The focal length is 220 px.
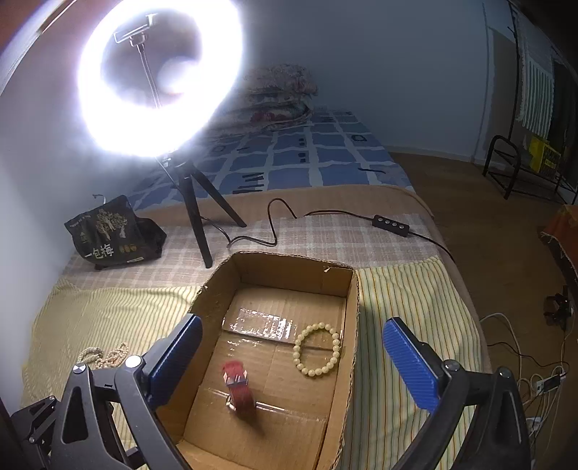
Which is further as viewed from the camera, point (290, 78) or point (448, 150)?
point (448, 150)

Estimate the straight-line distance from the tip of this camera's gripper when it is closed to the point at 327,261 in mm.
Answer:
140

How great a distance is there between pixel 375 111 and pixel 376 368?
5.249 ft

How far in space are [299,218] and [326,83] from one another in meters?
1.269

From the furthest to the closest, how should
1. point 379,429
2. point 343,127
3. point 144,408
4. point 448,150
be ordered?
point 448,150 → point 343,127 → point 379,429 → point 144,408

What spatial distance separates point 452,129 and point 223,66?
186.1 centimetres

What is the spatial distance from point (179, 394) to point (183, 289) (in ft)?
0.579

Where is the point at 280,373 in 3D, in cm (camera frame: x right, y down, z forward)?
(-1.1, 14.1, 23.0)

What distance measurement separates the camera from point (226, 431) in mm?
179

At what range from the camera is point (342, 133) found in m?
0.858

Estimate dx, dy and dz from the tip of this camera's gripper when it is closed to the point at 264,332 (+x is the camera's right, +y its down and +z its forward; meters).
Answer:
(-0.033, 0.066, 0.137)

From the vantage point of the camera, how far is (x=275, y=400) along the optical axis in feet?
0.679

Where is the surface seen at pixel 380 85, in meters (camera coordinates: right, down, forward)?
(0.609, -1.118, 1.106)

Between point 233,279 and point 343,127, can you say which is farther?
point 343,127

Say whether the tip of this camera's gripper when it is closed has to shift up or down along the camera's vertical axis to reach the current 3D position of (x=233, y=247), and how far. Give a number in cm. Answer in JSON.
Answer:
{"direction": "up", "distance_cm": 4.2}

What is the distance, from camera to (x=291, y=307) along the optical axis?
11.34 inches

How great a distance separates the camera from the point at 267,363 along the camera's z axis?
239 mm

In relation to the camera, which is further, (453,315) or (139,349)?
(139,349)

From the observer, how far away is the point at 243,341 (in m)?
0.262

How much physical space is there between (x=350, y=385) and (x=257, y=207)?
0.397 m

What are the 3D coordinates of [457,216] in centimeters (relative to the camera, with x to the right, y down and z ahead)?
(86.5, -18.0, 90.5)

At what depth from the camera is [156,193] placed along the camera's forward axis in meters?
0.649

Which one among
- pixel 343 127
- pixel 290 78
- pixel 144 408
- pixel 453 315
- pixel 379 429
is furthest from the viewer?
pixel 343 127

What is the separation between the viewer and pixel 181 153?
29.5cm

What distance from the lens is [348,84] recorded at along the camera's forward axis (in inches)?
44.51

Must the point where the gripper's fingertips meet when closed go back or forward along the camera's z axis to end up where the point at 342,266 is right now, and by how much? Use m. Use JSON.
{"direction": "forward", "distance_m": 0.125}
